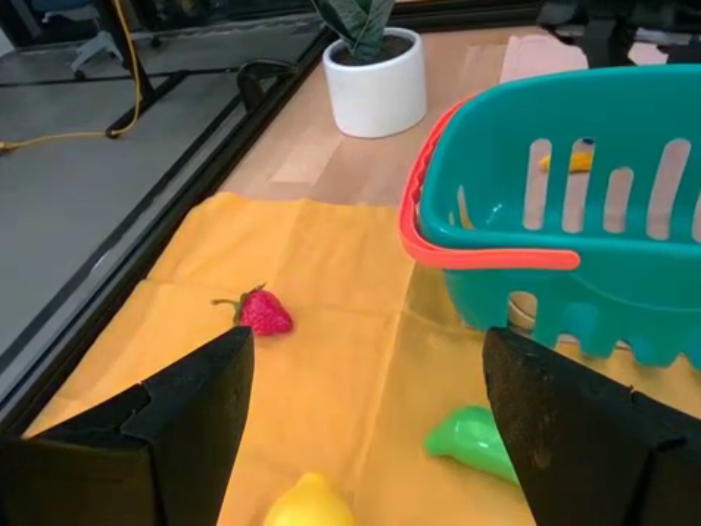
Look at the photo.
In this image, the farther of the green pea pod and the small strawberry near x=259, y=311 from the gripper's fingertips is the small strawberry.
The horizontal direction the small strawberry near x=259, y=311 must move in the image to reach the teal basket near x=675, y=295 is right.
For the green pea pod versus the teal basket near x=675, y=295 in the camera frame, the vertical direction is down.
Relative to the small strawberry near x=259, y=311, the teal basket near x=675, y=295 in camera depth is closer.
